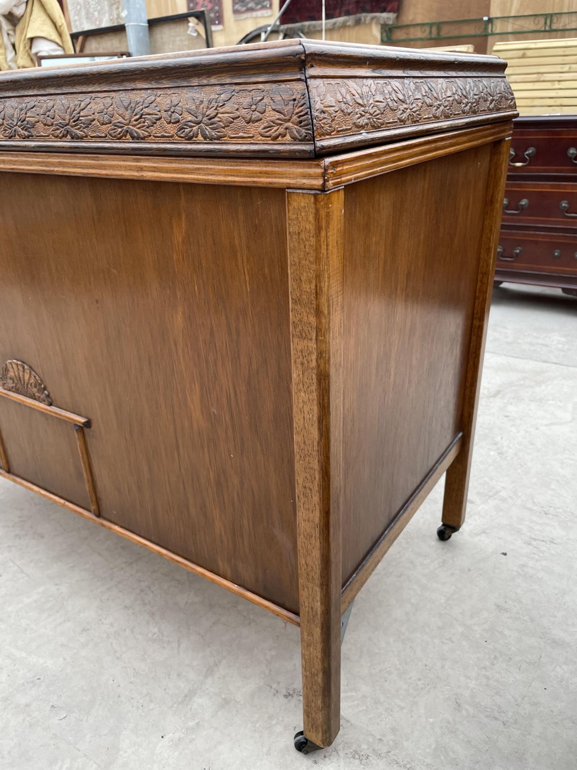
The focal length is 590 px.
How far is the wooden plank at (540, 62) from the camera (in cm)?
279.9
